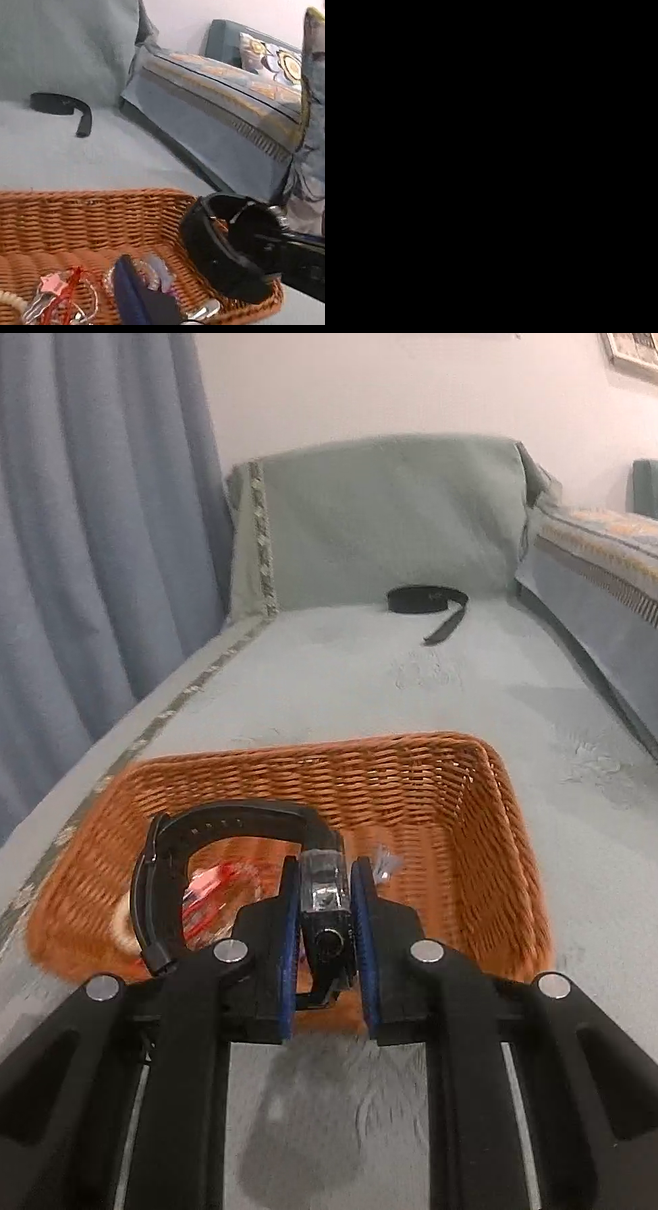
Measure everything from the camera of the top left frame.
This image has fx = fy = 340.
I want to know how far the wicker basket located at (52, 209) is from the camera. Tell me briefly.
The camera sees the wicker basket located at (52, 209) at a depth of 0.316 m.
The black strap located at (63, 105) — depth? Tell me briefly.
Looking through the camera, the black strap located at (63, 105) is about 0.963 m away.
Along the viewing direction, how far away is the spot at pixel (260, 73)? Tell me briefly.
From the viewpoint of this photo, the spot at pixel (260, 73) is 1.304 m away.
